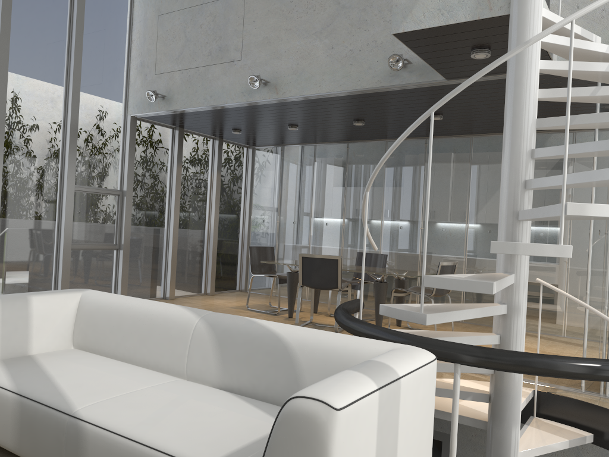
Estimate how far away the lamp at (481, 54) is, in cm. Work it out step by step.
Endpoints: (470, 54), (490, 54)
Actual size: about 15.9 cm
Size in the image = 490 - 470 = 20 px
Focal length: about 530 px
Depth = focal length * actual size / size in the image = 530 * 15.9 / 20 = 421.4 cm
